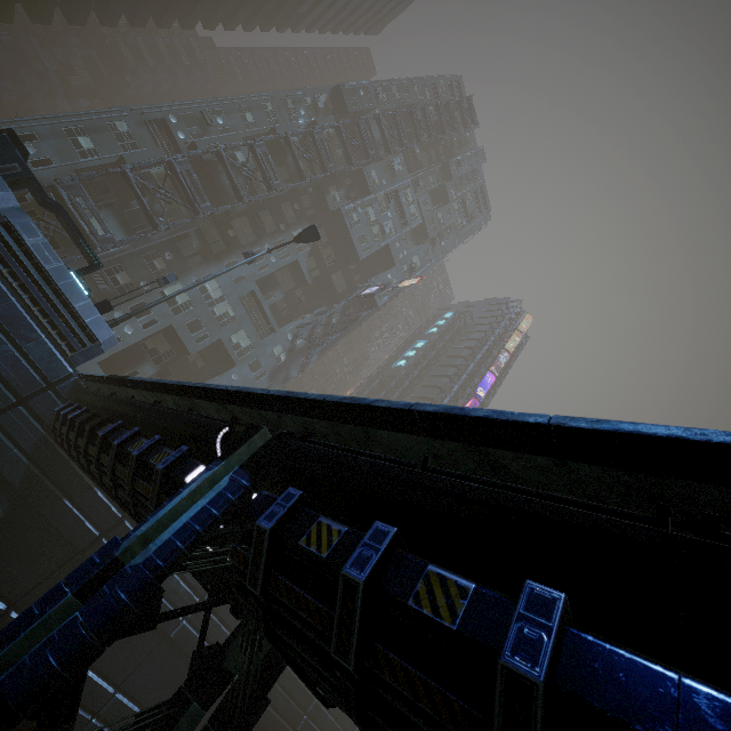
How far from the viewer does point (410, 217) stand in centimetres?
4931

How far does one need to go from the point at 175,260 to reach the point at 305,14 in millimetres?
45243

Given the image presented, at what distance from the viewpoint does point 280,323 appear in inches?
1689

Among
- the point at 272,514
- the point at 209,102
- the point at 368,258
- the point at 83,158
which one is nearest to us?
the point at 272,514

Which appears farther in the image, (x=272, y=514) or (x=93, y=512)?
(x=93, y=512)

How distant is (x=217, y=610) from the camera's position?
60.5 ft

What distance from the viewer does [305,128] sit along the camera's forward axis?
4006 cm

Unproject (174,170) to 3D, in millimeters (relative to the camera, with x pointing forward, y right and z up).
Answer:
(27812, -14558, 14819)

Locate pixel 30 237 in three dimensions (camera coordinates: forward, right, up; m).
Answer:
(13.69, -12.55, 4.81)

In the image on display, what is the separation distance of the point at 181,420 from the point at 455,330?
6872 centimetres

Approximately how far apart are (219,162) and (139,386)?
2819cm

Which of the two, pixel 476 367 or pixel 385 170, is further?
pixel 476 367

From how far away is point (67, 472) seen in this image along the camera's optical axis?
14062 millimetres

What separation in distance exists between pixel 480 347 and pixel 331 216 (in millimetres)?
37939

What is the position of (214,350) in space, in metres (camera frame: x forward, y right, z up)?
(35.41, -14.66, 1.49)

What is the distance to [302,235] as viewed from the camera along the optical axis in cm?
2227

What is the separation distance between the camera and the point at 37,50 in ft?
149

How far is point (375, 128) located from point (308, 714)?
5923 cm

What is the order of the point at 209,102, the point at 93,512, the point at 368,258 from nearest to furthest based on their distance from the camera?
the point at 93,512 → the point at 209,102 → the point at 368,258

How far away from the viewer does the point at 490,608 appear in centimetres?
249

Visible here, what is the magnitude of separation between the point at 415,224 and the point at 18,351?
148 feet

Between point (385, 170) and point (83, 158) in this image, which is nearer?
point (83, 158)

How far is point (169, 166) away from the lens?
2769 cm
